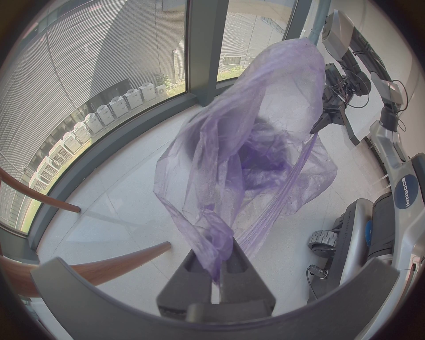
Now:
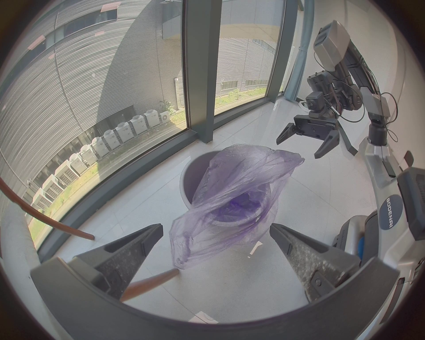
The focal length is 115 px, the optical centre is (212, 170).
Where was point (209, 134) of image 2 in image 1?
[210, 100]
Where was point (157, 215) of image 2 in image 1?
[147, 181]
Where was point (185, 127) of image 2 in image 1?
[184, 91]
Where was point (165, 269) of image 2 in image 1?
[154, 243]
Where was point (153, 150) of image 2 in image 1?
[147, 114]
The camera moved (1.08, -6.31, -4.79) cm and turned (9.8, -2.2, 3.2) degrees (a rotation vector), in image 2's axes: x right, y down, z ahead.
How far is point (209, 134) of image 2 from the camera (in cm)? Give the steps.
In image 1: (210, 100)
Lens distortion: too large to triangulate
Depth ≈ 69.0 cm
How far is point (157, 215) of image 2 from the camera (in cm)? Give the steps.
In image 1: (147, 181)
Lens distortion: too large to triangulate
Depth ≈ 42.9 cm
